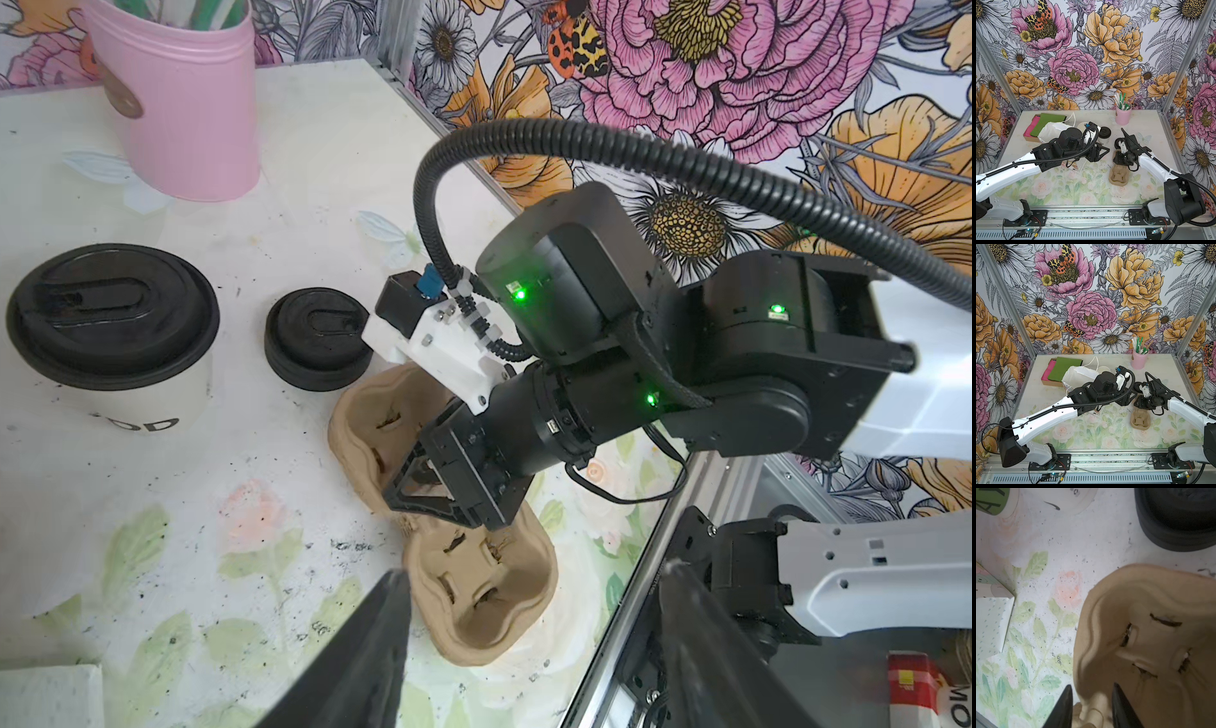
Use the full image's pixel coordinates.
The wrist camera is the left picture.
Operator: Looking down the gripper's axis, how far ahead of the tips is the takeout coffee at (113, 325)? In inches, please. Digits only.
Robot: 6.1
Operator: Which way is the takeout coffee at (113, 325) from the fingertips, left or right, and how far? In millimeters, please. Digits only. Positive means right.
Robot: -228
